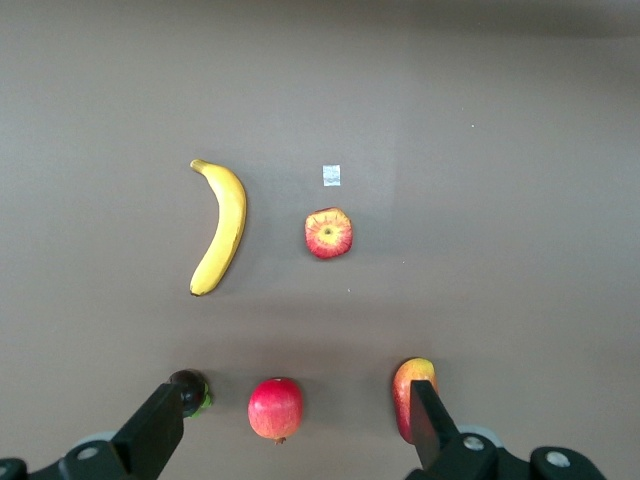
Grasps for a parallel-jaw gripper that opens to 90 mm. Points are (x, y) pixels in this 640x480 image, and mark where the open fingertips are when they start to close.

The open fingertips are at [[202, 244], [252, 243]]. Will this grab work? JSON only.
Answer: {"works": true}

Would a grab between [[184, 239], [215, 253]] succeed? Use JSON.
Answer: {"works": false, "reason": "finger_hits_object"}

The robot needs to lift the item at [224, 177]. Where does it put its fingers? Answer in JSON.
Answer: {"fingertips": [[212, 228], [253, 228]]}

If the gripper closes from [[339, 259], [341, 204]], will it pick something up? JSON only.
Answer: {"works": true}

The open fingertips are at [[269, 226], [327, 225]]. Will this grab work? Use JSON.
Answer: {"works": false, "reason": "finger_hits_object"}

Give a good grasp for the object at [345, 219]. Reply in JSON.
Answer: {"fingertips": [[305, 255], [350, 210]]}

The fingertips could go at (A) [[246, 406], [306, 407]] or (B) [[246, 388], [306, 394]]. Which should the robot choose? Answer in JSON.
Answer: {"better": "A", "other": "slips"}

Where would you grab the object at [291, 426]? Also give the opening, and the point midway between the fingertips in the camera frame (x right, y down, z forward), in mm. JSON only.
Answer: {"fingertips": [[244, 402], [307, 416]], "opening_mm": 90, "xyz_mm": [-66, 229, 536]}

